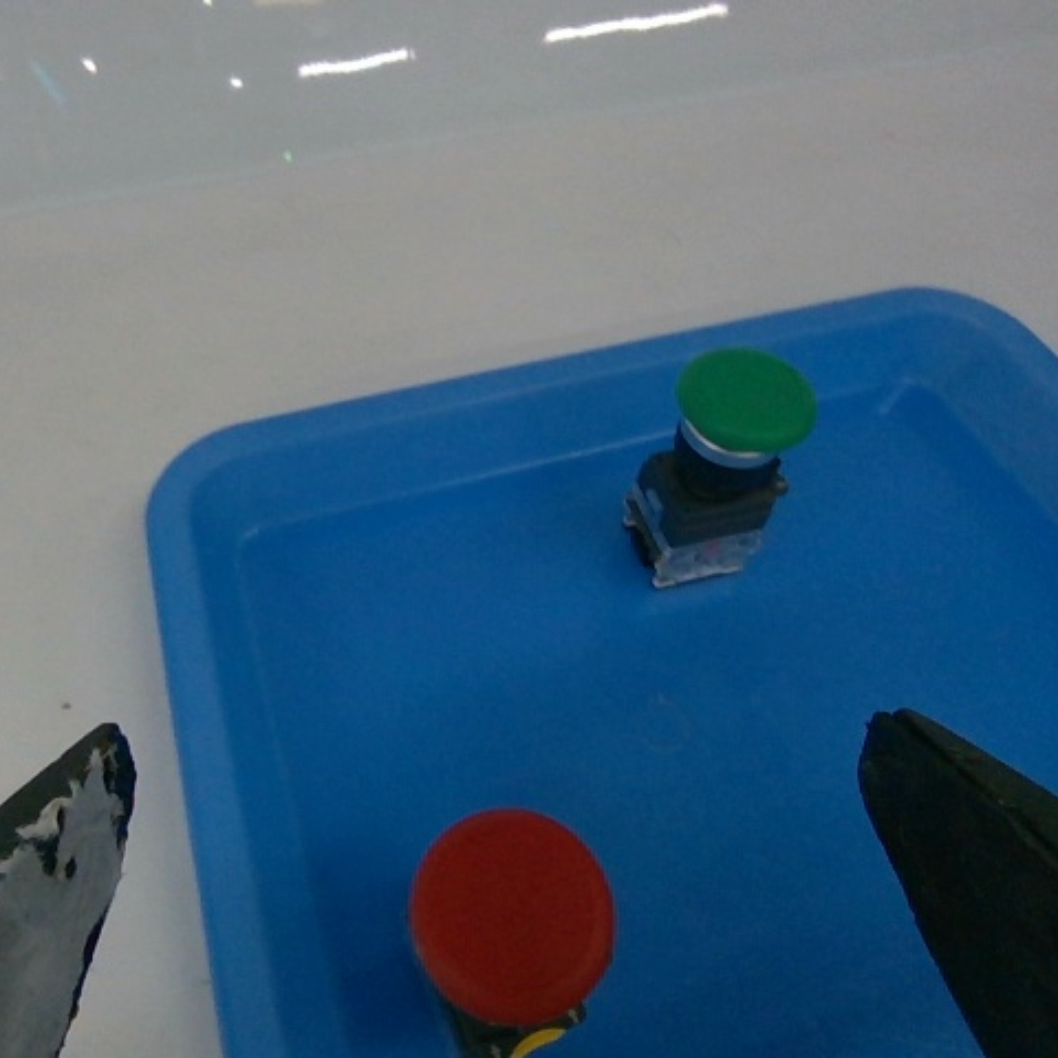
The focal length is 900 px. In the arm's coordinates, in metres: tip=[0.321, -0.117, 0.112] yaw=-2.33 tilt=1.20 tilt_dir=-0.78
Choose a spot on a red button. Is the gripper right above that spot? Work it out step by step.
Red button: pixel (512, 918)
Spot straight below the gripper: (474, 940)
Error right in the picture: about 0.006 m
Error up in the picture: about 0.003 m
Picture right, in the arm's axes = (cos(yaw), sin(yaw)) = (cos(-2.33), sin(-2.33)) = (-0.688, -0.725)
Picture up, in the arm's axes = (-sin(yaw), cos(yaw)) = (0.725, -0.688)
Move = error right * picture right + error up * picture up = 0.006 * (-0.688, -0.725) + 0.003 * (0.725, -0.688) = (-0.002, -0.006) m
Target = tip + move = (0.321, -0.117) + (-0.002, -0.006) = (0.319, -0.123) m
Distance to move = sqrt((-0.002)^2 + (-0.006)^2) = 0.006 m
Lined up (within 0.02 m)? 0.006 < 0.02, so yes
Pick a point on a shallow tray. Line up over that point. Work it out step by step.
Shallow tray: pixel (181, 576)
Spot straight below the gripper: (474, 940)
Error right in the picture: about -0.077 m
Error up in the picture: about 0.112 m
Picture right, in the arm's axes = (cos(yaw), sin(yaw)) = (cos(-2.33), sin(-2.33)) = (-0.688, -0.725)
Picture up, in the arm's axes = (-sin(yaw), cos(yaw)) = (0.725, -0.688)
Move = error right * picture right + error up * picture up = -0.077 * (-0.688, -0.725) + 0.112 * (0.725, -0.688) = (0.134, -0.021) m
Target = tip + move = (0.321, -0.117) + (0.134, -0.021) = (0.455, -0.138) m
Distance to move = sqrt(0.134^2 + (-0.021)^2) = 0.136 m
Lined up already (within 0.02 m)? 0.136 >= 0.02, so no
